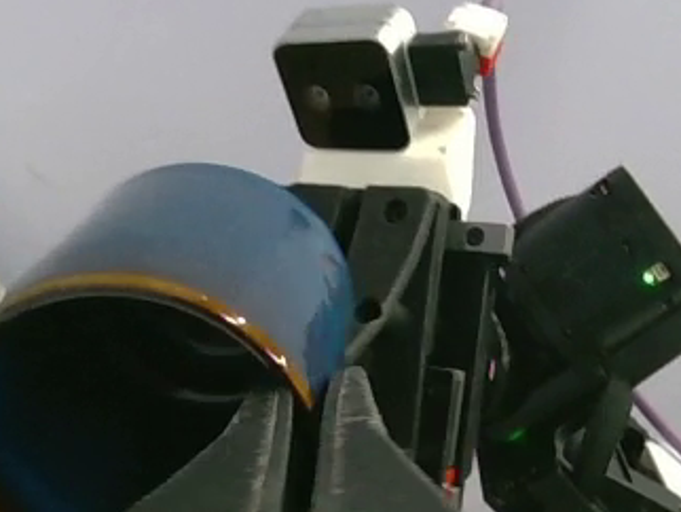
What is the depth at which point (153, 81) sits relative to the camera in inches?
27.61

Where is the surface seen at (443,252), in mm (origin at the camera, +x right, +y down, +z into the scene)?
(31, -1, 249)

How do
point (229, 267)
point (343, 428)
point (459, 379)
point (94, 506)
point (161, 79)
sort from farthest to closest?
point (161, 79), point (459, 379), point (94, 506), point (229, 267), point (343, 428)

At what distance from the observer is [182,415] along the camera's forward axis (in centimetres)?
17.7

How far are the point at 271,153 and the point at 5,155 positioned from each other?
24.5 cm

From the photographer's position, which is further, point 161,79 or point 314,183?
point 161,79

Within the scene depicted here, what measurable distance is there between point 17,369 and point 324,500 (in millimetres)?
90

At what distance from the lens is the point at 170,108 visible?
27.81 inches

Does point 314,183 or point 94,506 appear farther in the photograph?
point 314,183

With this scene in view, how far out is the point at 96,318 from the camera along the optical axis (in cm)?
17.5

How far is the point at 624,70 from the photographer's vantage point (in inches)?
24.70

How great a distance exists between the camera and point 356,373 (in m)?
0.138

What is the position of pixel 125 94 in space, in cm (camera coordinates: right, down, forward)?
(-18.2, -13.7, 70.9)

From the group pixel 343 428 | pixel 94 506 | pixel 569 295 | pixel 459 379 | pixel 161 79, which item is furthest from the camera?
pixel 161 79

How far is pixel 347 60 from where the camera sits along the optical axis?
10.20 inches

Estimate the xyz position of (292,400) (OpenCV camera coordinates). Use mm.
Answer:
(-7, 22, 123)

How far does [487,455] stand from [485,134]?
33.8cm

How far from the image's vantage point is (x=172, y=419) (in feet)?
0.578

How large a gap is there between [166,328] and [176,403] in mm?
16

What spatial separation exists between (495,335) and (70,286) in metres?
0.204

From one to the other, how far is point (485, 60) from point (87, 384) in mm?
170

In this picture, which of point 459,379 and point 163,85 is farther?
point 163,85

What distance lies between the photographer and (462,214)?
26.7 cm
